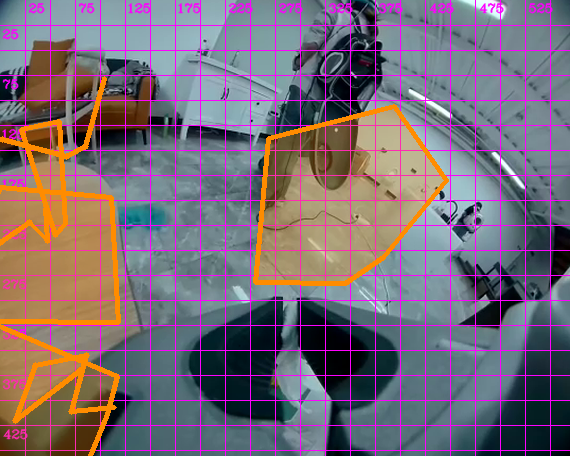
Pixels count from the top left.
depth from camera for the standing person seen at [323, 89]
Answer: 636 millimetres.
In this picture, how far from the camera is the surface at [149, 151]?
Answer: 959 millimetres.
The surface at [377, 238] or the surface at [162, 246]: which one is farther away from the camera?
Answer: The surface at [377, 238].
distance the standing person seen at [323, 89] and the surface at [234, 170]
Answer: 931 millimetres.
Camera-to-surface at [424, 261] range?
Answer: 1395 millimetres.
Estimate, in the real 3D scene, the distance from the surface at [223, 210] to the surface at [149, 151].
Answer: 857 millimetres.
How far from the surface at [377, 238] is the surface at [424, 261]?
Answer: 608 millimetres.
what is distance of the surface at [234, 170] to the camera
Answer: 1290 millimetres.
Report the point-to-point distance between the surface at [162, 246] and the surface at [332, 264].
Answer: 903 millimetres.
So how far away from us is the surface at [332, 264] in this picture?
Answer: 967 millimetres.
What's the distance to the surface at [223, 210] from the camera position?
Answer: 895 millimetres.
